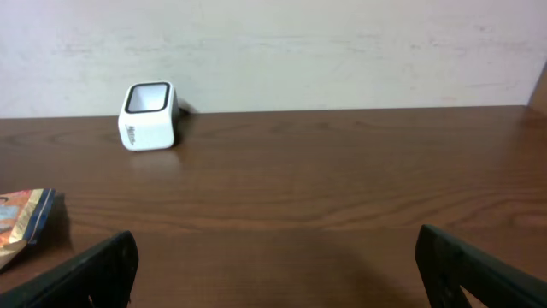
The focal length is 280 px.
Let me know the depth of pixel <269, 123>. [metres]

Maybe 0.542 m.

distance from pixel <376, 20> to pixel <426, 54>? [metres]

Estimated: 0.123 m.

Which of pixel <457, 136> and pixel <104, 81> is at the front, depth-wise?

The closer one is pixel <457, 136>.

Estimate the distance between the camera and pixel <426, 54>. [metres]

Depth: 0.526 m.

What is the distance between the camera and pixel <482, 181>? [metres]

Estimated at 0.366 m.

Would you say pixel <122, 26> sits under 0.27 m away from the camera? Answer yes or no.

no

